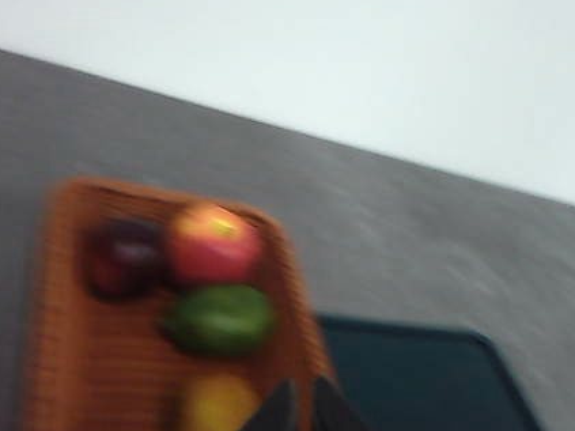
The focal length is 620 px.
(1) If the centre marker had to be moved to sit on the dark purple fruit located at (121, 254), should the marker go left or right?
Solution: left
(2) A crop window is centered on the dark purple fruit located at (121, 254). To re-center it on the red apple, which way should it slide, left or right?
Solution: right
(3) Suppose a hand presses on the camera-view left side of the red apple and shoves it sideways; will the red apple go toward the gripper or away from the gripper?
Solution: toward the gripper
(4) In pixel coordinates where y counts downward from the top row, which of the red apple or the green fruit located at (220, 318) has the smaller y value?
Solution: the red apple
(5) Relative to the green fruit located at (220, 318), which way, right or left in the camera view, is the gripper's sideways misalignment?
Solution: right
